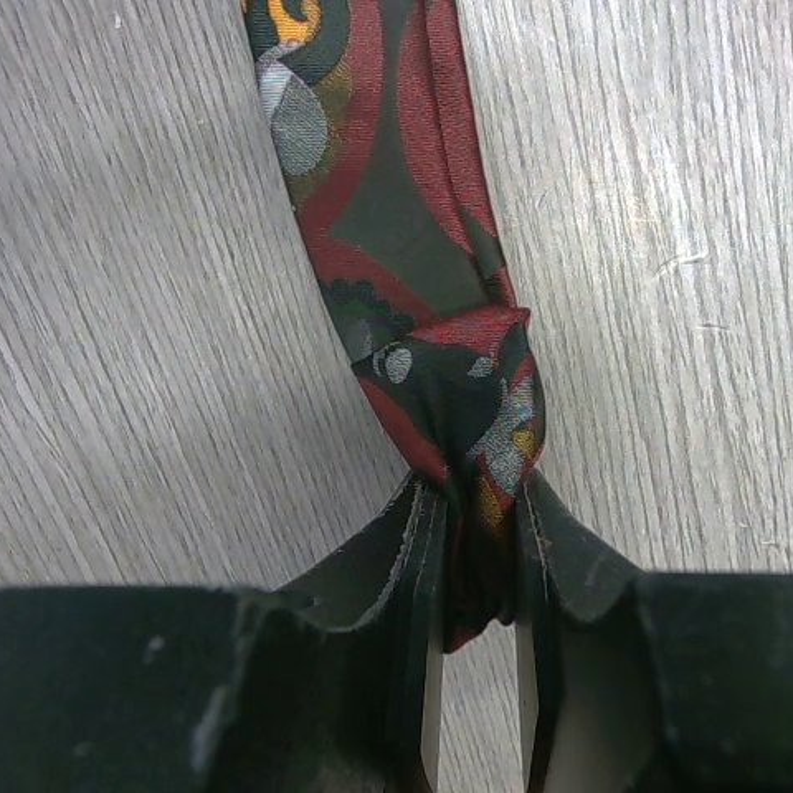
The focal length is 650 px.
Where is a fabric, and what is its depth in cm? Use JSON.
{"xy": [362, 78], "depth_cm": 11.8}
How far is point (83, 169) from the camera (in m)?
0.132
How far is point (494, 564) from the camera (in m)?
0.124
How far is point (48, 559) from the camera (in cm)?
15.8
